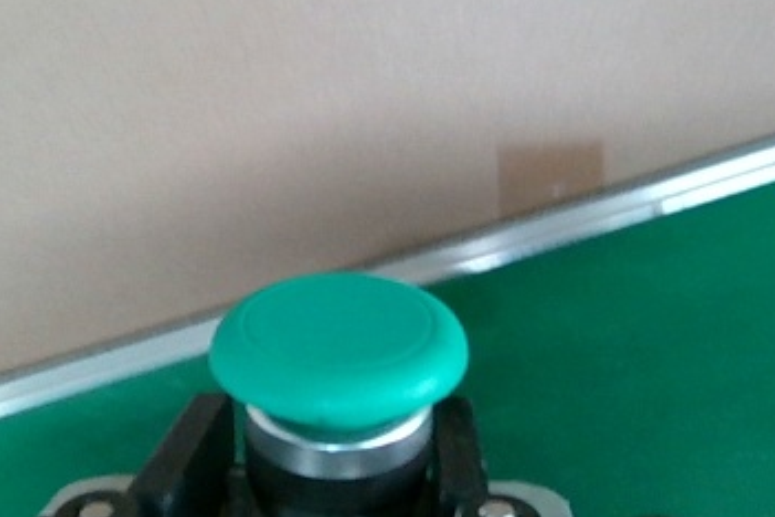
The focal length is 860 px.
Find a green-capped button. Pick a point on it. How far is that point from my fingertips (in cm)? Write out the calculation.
Where the fingertips would meet: at (333, 447), depth ≈ 16.4 cm
Green-capped button: at (332, 352), depth ≈ 13.0 cm
Ahead = object depth - fingertip depth = 13.0 - 16.4 = -3.4 cm
Right of the fingertips ≈ 0.2 cm
Down from the fingertips ≈ -2.7 cm
Total distance = sqrt(ahead^2 + right^2 + down^2) = sqrt((-3.4)^2 + 0.2^2 + (-2.7)^2) = 4.3 cm
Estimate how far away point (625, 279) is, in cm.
17.1
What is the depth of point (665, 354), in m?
0.172
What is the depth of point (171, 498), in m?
0.123
